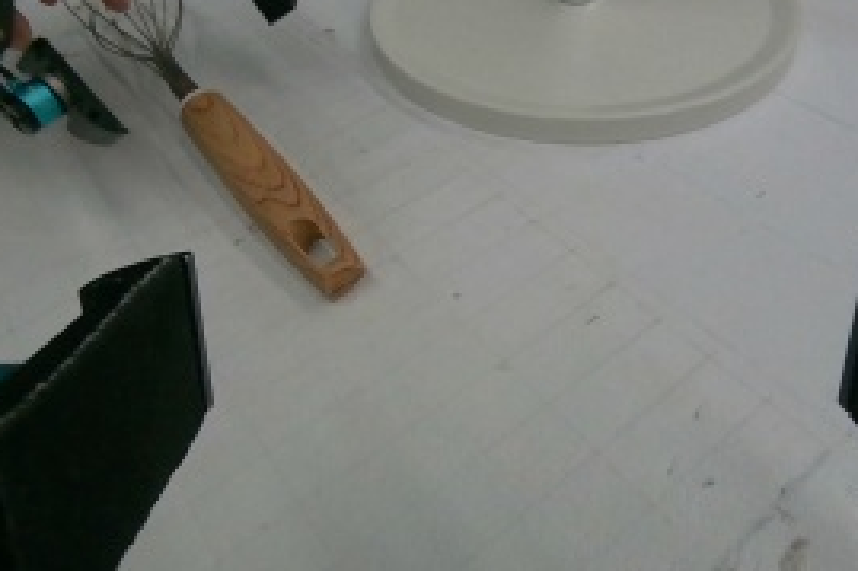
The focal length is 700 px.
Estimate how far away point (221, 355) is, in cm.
22.0
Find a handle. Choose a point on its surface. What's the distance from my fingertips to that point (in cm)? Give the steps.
Where the fingertips would meet: at (503, 291), depth: about 11.2 cm
Handle: at (263, 183), depth: about 25.0 cm
Forward = object depth - fingertip depth = 25.0 - 11.2 = 13.8 cm
Right of the fingertips: about -7.6 cm
Down from the fingertips: about -3.1 cm
Total distance = sqrt(forward^2 + right^2 + down^2) = sqrt(13.8^2 + (-7.6)^2 + (-3.1)^2) = 16.1 cm
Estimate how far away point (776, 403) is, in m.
0.193
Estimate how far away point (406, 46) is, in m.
0.325
